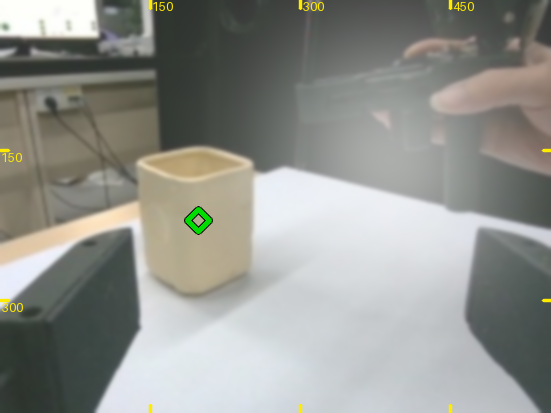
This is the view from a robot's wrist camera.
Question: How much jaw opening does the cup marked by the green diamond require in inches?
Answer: 3.8 inches

